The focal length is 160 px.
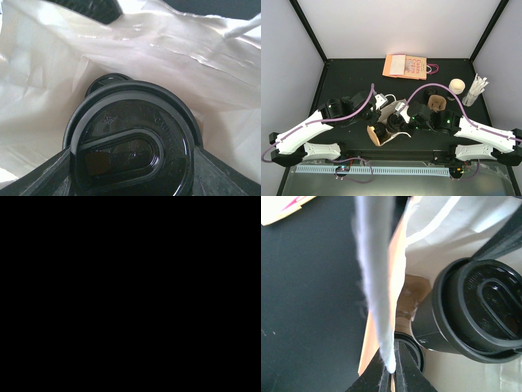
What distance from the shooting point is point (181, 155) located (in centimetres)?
8.7

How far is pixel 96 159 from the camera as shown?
0.09 meters

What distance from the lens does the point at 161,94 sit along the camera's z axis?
0.10 meters

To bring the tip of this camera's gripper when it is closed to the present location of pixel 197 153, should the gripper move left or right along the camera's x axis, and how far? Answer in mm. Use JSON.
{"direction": "right", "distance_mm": 32}

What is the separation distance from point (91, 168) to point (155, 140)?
1.53 inches

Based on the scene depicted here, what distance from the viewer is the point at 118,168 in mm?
89

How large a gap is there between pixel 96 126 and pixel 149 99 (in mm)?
33

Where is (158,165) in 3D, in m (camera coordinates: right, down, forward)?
(0.016, 0.036, 0.085)

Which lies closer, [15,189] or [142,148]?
[15,189]

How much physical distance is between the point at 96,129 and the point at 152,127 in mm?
31

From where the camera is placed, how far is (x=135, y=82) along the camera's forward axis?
9.9cm

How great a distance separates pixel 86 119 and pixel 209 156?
0.06 meters

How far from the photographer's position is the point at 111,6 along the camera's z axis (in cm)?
9.0

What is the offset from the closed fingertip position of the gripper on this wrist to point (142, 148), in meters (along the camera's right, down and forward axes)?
(0.005, -0.005, -0.006)

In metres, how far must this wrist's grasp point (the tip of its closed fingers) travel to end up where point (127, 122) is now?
0.02

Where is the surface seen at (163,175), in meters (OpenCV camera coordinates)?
(0.019, 0.042, 0.087)

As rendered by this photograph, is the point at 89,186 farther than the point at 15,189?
Yes

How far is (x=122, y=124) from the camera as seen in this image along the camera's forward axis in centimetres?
9.0

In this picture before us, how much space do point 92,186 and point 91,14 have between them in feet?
0.32

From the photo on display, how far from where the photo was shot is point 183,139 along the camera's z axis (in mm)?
87

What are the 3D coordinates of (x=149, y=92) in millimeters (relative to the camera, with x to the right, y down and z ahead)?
(13, -4, 98)

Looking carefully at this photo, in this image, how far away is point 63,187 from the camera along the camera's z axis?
77 millimetres

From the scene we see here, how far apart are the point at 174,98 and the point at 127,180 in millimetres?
54
